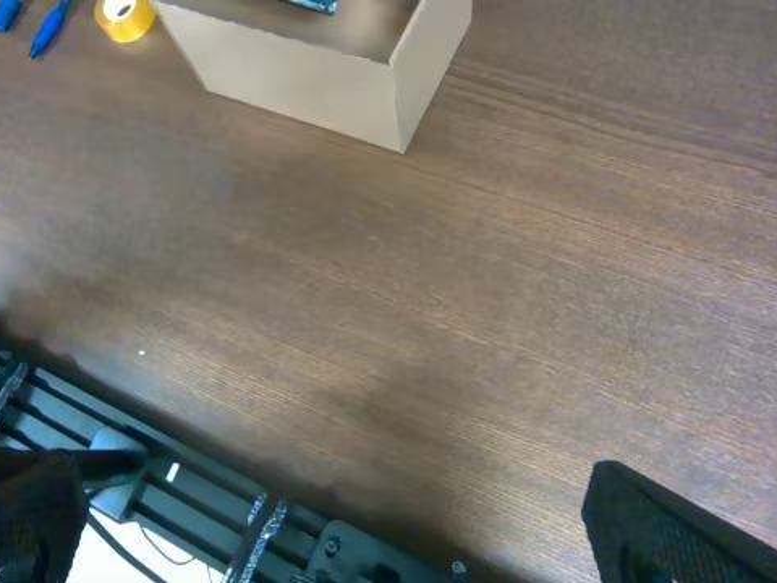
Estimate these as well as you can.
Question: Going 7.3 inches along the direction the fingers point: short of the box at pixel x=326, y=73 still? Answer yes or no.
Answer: Yes

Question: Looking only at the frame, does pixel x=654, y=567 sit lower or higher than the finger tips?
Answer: Lower

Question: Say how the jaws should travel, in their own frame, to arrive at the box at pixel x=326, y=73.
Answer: Left by 0.4 inches / up by 2.2 inches / forward by 12.2 inches

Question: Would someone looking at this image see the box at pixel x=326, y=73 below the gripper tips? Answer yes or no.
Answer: No

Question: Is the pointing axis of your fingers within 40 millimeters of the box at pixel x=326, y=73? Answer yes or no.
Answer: No

